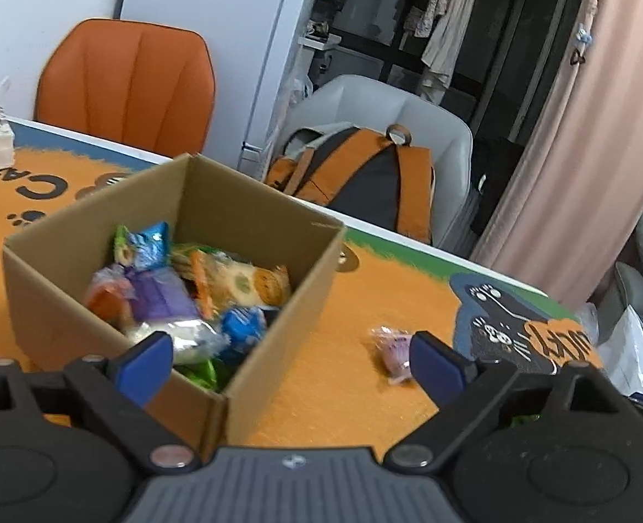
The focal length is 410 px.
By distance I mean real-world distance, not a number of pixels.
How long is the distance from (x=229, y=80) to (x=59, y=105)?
0.480m

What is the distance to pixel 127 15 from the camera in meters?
0.942

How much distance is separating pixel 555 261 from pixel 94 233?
6.479ft

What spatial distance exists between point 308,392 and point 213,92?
88.7 centimetres

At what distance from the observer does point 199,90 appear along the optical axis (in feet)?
3.143

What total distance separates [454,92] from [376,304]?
3.128 metres

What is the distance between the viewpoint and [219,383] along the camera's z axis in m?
0.235

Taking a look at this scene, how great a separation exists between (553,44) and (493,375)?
8.955 ft

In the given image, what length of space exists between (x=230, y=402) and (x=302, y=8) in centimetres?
109.5

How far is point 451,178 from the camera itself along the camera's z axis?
88.3 centimetres

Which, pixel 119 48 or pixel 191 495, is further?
pixel 119 48

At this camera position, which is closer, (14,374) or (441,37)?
(14,374)

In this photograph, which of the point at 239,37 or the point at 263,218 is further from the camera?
the point at 239,37

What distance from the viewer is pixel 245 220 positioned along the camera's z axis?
354mm

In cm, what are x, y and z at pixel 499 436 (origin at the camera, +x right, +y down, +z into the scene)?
(3.2, 3.2, 6.4)

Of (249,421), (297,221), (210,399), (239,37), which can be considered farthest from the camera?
(239,37)

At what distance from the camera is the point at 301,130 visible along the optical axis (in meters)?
0.931

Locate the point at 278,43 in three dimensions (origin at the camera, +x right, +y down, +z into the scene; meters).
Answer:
(-0.111, -0.595, 1.008)

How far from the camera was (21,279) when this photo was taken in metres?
0.177

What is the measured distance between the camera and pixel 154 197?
0.316 m

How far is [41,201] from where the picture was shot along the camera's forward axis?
382mm

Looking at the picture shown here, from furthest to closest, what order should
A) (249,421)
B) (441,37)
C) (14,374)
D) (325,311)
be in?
(441,37), (325,311), (249,421), (14,374)

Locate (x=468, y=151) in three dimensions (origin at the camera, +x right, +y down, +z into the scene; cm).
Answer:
(34.6, -25.3, 89.4)
